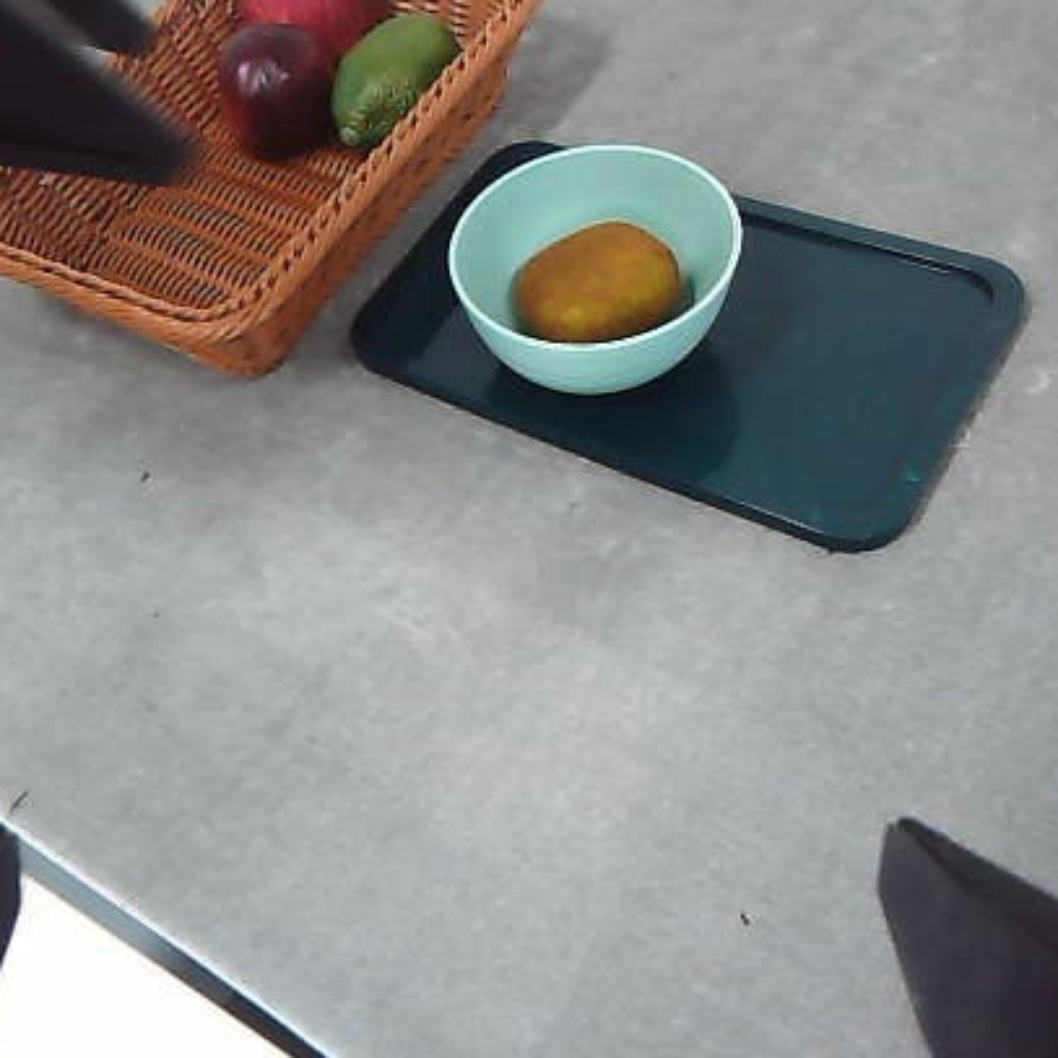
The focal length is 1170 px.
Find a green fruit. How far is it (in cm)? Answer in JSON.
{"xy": [391, 76], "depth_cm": 57.7}
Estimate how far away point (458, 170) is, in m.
0.618
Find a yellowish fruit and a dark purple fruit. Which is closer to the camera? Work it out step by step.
Yellowish fruit: at (599, 279), depth: about 48.7 cm
Dark purple fruit: at (274, 81), depth: about 58.5 cm
Compare the depths: 48.7 < 58.5
Closer: yellowish fruit
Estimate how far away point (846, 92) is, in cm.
60.3
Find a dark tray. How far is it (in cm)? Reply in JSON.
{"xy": [846, 373], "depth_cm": 50.0}
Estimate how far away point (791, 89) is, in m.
0.611
